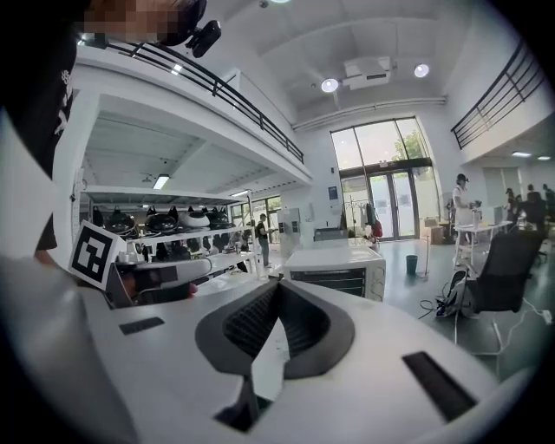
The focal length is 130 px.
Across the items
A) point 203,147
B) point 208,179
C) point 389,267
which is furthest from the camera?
point 208,179

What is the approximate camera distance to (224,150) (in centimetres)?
235.3

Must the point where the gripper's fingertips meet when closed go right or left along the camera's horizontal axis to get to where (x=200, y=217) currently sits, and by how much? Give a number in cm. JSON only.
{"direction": "left", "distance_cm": 93.6}

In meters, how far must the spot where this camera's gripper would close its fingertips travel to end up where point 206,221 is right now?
1.600

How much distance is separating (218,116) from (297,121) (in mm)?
4149

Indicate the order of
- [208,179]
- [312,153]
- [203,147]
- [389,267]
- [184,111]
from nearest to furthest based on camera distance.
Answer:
[184,111] < [203,147] < [389,267] < [208,179] < [312,153]

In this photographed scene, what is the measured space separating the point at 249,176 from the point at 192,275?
4.040m

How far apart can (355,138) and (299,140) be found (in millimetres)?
2149

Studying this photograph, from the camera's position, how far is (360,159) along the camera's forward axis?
399.4 cm

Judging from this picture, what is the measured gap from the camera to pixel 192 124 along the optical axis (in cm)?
118.5

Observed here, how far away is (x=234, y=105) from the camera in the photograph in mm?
1993

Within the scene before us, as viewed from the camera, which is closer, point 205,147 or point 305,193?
point 205,147

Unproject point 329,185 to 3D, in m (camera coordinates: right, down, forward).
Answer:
(1.742, -1.167, 4.428)

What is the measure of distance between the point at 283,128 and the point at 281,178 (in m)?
1.714

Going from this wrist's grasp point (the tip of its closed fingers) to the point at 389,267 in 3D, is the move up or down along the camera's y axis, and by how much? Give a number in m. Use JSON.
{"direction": "down", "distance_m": 0.963}

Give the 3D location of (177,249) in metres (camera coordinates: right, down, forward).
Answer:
(-1.459, 0.446, 1.562)

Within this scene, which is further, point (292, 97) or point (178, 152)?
point (292, 97)

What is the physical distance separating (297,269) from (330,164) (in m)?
4.732

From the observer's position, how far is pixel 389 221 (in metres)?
3.643

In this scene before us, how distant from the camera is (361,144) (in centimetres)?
392.4

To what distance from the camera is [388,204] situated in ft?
11.986

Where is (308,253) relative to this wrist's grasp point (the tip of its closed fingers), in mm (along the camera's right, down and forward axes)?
(158, 137, 571)

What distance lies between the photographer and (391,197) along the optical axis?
3576mm

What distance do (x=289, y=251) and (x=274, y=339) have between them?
4562 millimetres

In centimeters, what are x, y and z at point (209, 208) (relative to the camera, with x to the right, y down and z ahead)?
(-126.2, -16.9, 218.0)

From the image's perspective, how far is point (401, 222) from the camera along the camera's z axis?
3.434 m

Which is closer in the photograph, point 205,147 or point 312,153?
point 205,147
